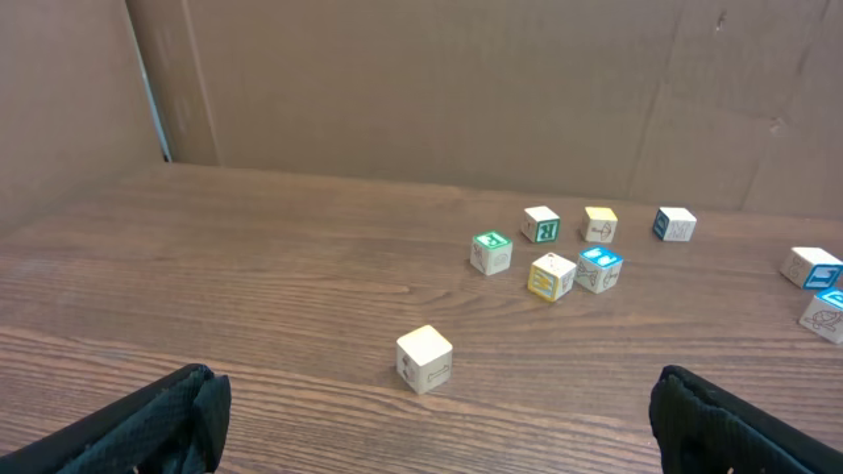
| depth at the green-faced cube @ x=490, y=257 | 16 in |
